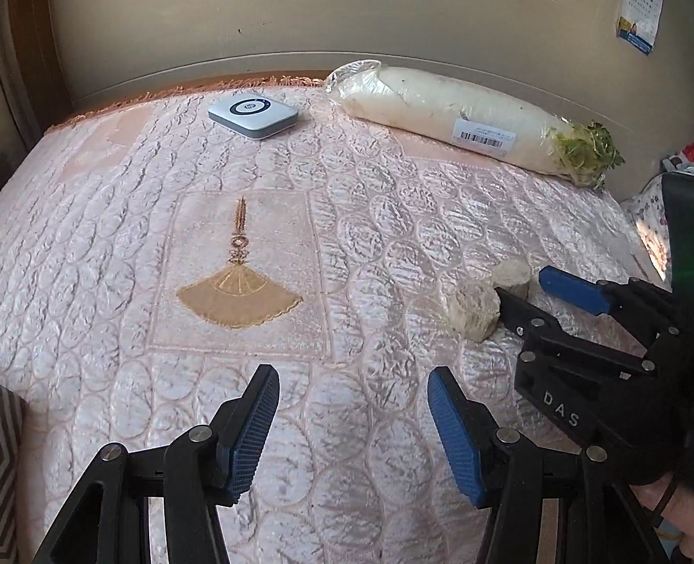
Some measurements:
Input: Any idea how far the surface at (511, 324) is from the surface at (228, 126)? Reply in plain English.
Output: The actual distance between the surface at (511, 324) and the surface at (228, 126) is close to 0.301 metres.
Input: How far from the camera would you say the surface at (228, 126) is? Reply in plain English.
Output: From the viewpoint of this photo, the surface at (228, 126) is 0.280 metres away.
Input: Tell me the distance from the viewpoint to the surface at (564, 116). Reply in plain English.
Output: The distance from the camera to the surface at (564, 116) is 0.623 metres.
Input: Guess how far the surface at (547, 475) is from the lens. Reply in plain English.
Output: From the viewpoint of this photo, the surface at (547, 475) is 0.059 metres away.
